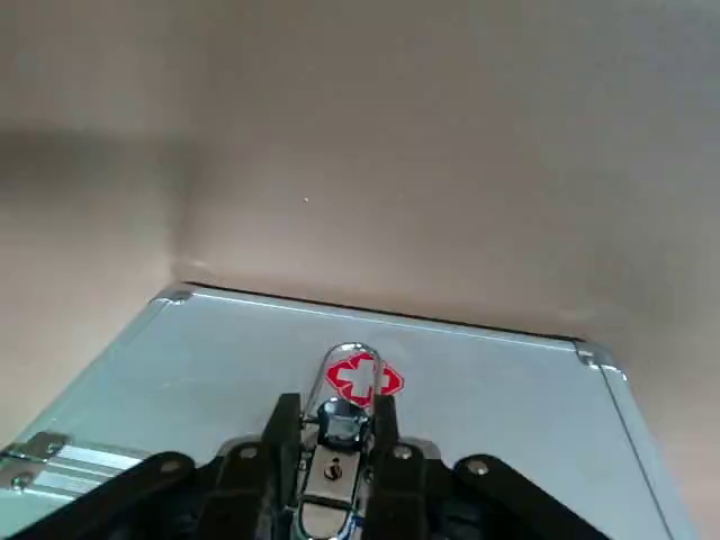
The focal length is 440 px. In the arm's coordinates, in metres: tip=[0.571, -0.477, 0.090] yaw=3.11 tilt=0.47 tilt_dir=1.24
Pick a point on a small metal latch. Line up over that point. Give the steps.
Small metal latch: at (327, 467)
Where the gripper would land: (338, 417)
Gap right in the image ≈ -0.001 m
Gap up in the image ≈ -0.003 m
Image right, in the arm's axes = (cos(yaw), sin(yaw)) = (cos(3.11), sin(3.11)) = (-1.000, 0.032)
Image up, in the arm's axes = (-sin(yaw), cos(yaw)) = (-0.032, -1.000)
Move = gap right · image right + gap up · image up = -0.001 · (-1.000, 0.032) + (-0.003) · (-0.032, -1.000) = (0.001, 0.003) m
Target = tip + move = (0.571, -0.477) + (0.001, 0.003) = (0.572, -0.474) m
Length of the move = √(0.001² + 0.003²) = 0.003 m
Lined up before moving (within 0.02 m)? 0.003 < 0.02, so yes
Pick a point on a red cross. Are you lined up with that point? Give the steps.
Red cross: at (363, 375)
Where the gripper would land: (338, 417)
Gap right in the image ≈ 0.003 m
Gap up in the image ≈ -0.013 m (as if seen from straight overhead; perspective puts the point's pixel above the landing spot)
Image right, in the arm's axes = (cos(yaw), sin(yaw)) = (cos(3.11), sin(3.11)) = (-1.000, 0.032)
Image up, in the arm's axes = (-sin(yaw), cos(yaw)) = (-0.032, -1.000)
Move = gap right · image right + gap up · image up = 0.003 · (-1.000, 0.032) + (-0.013) · (-0.032, -1.000) = (-0.003, 0.013) m
Target = tip + move = (0.571, -0.477) + (-0.003, 0.013) = (0.568, -0.464) m
Length of the move = √((-0.003)² + 0.013²) = 0.013 m
Lined up (within 0.02 m)? 0.013 < 0.02, so yes
